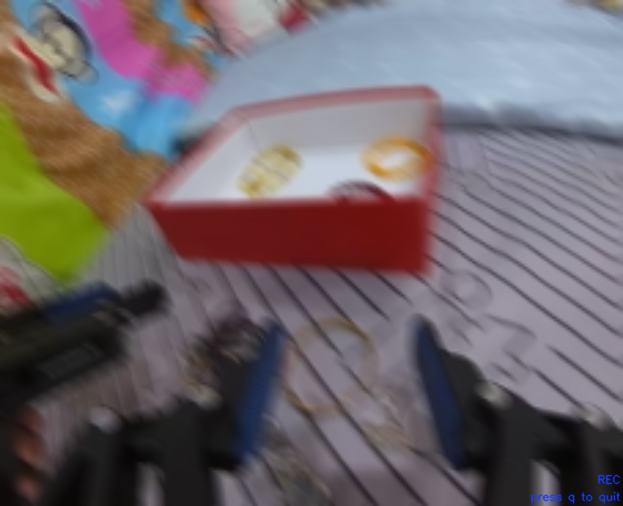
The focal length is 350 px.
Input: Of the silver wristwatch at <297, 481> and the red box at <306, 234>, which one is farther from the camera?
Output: The red box
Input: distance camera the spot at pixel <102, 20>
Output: 48.6 cm
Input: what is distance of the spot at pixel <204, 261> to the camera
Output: 30.5 cm
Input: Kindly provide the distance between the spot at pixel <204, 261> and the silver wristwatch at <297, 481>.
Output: 20.5 cm
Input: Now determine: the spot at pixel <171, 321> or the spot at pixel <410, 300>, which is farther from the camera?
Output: The spot at pixel <171, 321>
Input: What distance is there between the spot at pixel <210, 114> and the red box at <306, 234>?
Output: 35.9 cm
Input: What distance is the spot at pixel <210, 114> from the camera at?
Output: 49.0 cm
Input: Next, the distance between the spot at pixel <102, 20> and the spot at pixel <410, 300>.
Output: 74.4 cm
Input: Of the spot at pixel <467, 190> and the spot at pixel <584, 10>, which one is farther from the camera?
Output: The spot at pixel <584, 10>
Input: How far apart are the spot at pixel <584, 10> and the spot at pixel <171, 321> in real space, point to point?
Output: 120.8 cm
